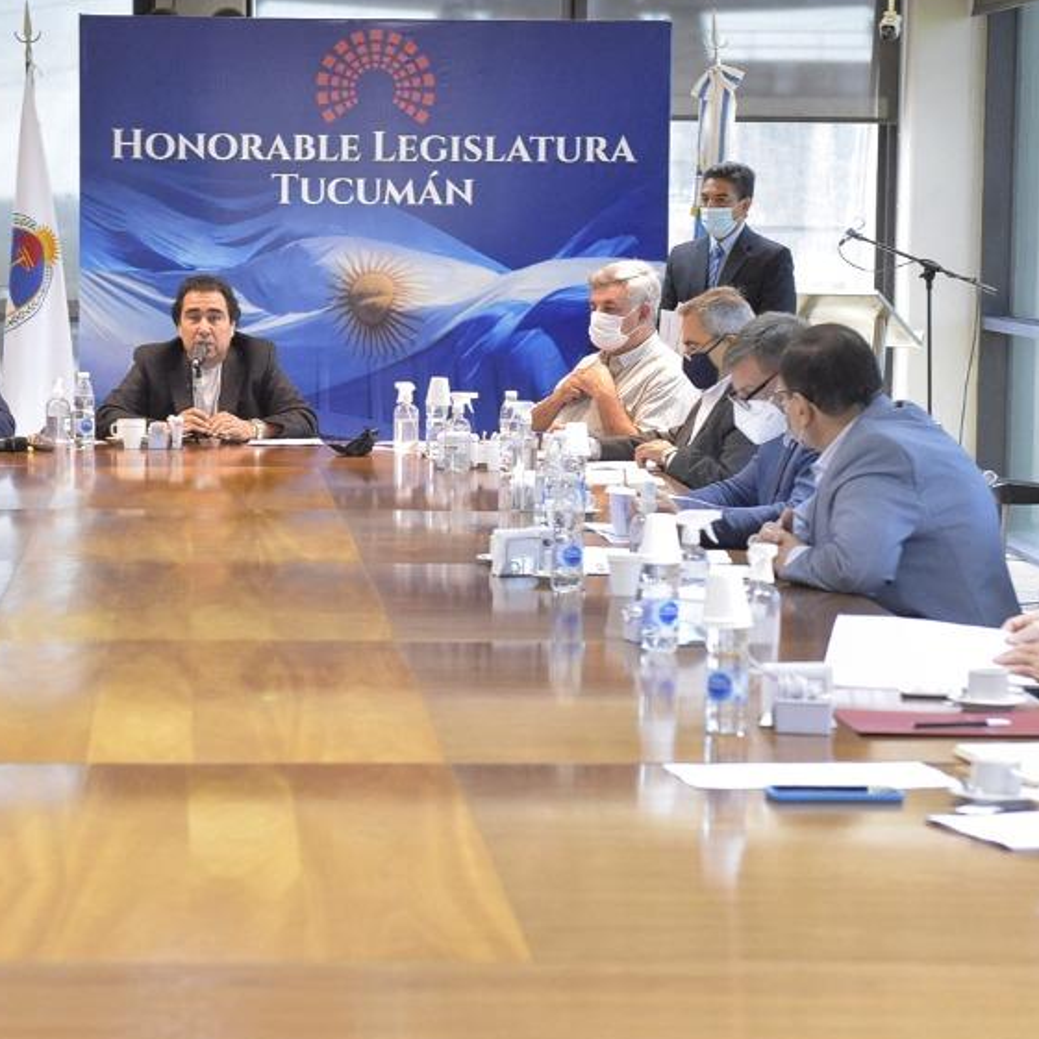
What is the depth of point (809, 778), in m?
3.176
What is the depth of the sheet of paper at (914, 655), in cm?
400.8
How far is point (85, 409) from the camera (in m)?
8.402
